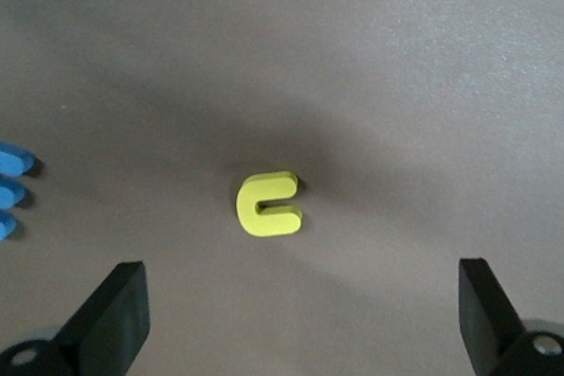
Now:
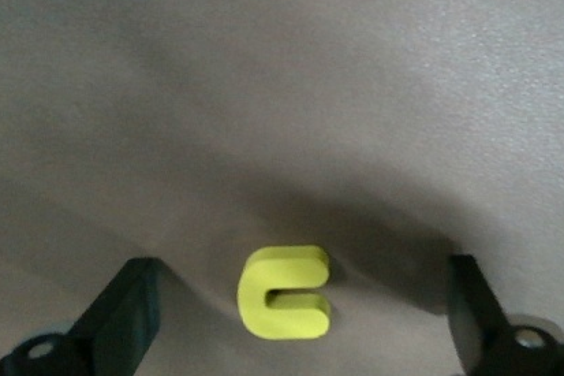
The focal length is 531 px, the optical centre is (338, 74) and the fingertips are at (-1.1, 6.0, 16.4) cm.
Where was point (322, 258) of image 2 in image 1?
[293, 178]
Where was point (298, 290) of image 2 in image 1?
[278, 201]
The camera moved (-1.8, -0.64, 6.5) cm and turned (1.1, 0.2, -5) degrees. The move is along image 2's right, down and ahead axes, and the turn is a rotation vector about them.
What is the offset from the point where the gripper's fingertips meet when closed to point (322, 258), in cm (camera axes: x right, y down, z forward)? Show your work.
In image 1: (293, 178)
Lens distortion: small
With the camera's turn undone = (293, 178) rotated by (-1.1, -0.2, 5) degrees = (282, 184)
Disparity in y = 184 - 258 = -74 px
Pixels from centre = 184 - 74 = 110 px
Depth = (focal length × move down - pixels from centre × move ahead) / disparity = (531 × (-0.64) - 110 × 6.5) / (-74) = (-339.84 - 715) / (-74) = -1054.84 / (-74) = 14.3 cm
Right of the camera = (x - centre x) × depth / focal length = (322 - 338) × 14.3 / 531 = -0.4 cm
Down from the camera = (y - centre y) × depth / focal length = (258 - 74) × 14.3 / 531 = 5.0 cm
Offset = (right, down, depth) - fingertips = (-0.4, 5.0, 14.3) - (-1.1, 6.0, 16.4) = (0.7, -1.0, -2.1) cm
Between the fingers? maybe
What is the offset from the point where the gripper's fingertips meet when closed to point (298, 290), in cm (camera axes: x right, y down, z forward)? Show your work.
In image 1: (278, 201)
Lens distortion: small
With the camera's turn undone = (278, 201) rotated by (-1.1, -0.2, 5) degrees = (264, 206)
Disparity in y = 206 - 290 = -84 px
Pixels from centre = 206 - 74 = 132 px
Depth = (focal length × move down - pixels from centre × move ahead) / disparity = (531 × (-0.64) - 132 × 6.5) / (-84) = (-339.84 - 858) / (-84) = -1197.84 / (-84) = 14.3 cm
Right of the camera = (x - centre x) × depth / focal length = (298 - 338) × 14.3 / 531 = -1.1 cm
Down from the camera = (y - centre y) × depth / focal length = (290 - 74) × 14.3 / 531 = 5.8 cm
Offset = (right, down, depth) - fingertips = (-1.1, 5.8, 14.3) - (-1.1, 6.0, 16.4) = (0.0, -0.2, -2.1) cm
Between the fingers? yes
